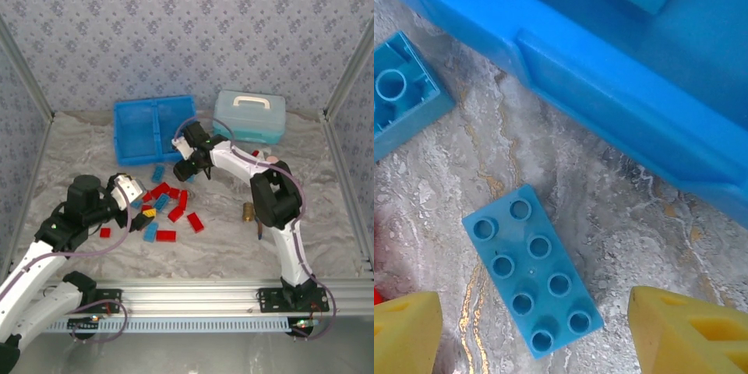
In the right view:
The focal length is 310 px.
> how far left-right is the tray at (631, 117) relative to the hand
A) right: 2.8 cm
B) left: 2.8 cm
A) right: 2.8 cm
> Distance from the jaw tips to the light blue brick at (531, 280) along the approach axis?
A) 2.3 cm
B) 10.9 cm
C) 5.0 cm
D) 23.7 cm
A) 2.3 cm
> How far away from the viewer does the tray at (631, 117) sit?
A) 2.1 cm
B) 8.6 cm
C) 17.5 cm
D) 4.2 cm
B) 8.6 cm
